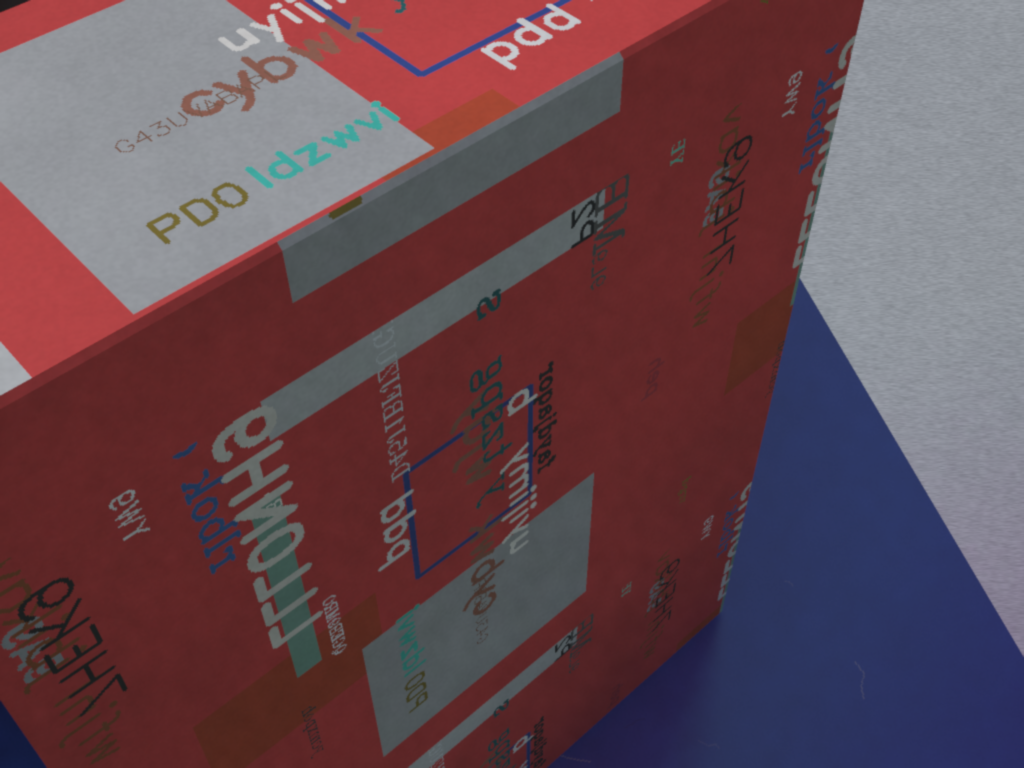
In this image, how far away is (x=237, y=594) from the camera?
0.16 m

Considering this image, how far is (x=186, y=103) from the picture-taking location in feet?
0.49

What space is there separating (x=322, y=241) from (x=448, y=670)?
11.3 centimetres

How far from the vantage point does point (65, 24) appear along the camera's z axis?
0.524 ft

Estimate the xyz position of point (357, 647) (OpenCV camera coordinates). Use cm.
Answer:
(-2.5, 4.2, 19.5)

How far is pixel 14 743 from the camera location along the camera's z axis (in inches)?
11.98

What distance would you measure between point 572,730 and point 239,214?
0.20 metres

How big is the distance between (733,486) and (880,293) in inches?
60.61

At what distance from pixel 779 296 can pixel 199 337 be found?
0.438 feet

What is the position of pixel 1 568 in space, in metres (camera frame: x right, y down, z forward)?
(-0.054, 0.020, 0.129)

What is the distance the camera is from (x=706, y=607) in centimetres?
31.5

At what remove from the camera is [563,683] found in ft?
0.89

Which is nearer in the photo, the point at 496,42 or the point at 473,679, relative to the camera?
the point at 496,42

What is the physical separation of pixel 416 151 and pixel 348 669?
0.305 feet

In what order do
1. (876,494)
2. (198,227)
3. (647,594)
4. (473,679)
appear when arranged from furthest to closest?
(876,494) > (647,594) > (473,679) > (198,227)

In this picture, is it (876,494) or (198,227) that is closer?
(198,227)

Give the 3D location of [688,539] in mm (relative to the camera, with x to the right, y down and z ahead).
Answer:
(40, 35, 276)

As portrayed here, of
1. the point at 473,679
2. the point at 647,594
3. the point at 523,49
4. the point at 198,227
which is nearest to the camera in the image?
the point at 198,227

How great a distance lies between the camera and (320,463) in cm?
15.9

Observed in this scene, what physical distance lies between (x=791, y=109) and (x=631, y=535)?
0.314ft

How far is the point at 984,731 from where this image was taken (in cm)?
30.4

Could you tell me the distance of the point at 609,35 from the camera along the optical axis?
157mm
